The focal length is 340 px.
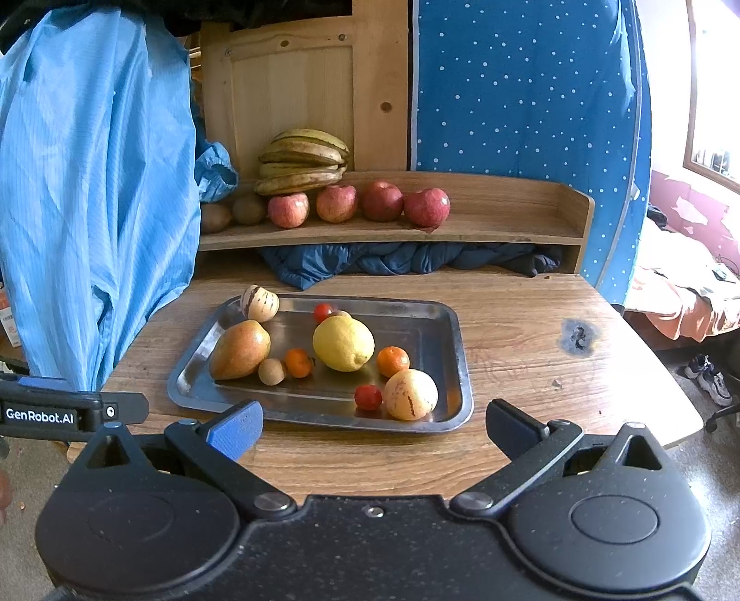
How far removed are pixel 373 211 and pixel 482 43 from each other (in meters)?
0.335

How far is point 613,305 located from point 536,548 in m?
0.762

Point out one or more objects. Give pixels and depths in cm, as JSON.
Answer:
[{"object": "lemon", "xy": [343, 343], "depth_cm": 31.7}, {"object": "mango", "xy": [240, 348], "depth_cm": 31.3}, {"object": "blue garment", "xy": [92, 186], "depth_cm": 26.8}, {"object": "wooden shelf", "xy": [508, 230], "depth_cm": 49.5}, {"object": "blue dotted panel", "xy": [523, 116], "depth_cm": 46.6}, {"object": "steel tray", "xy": [445, 416], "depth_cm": 29.2}]

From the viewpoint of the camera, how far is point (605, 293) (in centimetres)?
61.2

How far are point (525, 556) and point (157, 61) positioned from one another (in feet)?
1.962

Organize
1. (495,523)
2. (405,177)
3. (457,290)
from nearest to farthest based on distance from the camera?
(495,523) → (457,290) → (405,177)

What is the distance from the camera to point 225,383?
1.076ft

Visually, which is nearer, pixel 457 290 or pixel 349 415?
pixel 349 415

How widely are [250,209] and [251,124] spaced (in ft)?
0.497

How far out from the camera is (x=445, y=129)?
49.0 centimetres

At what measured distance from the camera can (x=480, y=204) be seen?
55.2 centimetres

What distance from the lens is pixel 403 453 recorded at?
0.266 m

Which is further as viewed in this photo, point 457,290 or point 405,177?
point 405,177

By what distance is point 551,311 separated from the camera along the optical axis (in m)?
0.431

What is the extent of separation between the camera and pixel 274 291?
0.484m

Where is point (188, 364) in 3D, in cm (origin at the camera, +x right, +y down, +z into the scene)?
(-19.9, 4.9, 32.9)

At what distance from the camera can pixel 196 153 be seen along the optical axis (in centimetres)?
47.9

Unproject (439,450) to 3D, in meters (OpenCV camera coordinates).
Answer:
(0.053, 0.108, 0.266)
